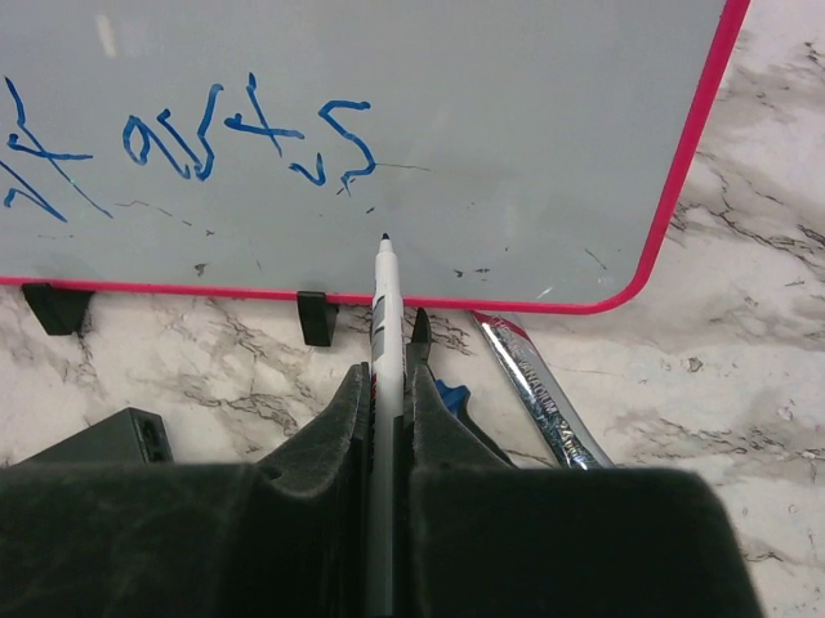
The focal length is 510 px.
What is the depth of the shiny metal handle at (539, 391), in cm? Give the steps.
Actual size ≈ 1.7 cm
Edges: (524, 401), (555, 381)
Size in pixels = √((555 - 524)² + (401 - 381)²) = 37 px
Depth = focal length · actual size / size in pixels = 510 · 1.7 / 37 = 23.4 cm
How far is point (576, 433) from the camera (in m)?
0.221
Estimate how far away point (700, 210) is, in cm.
25.7
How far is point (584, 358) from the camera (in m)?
0.238
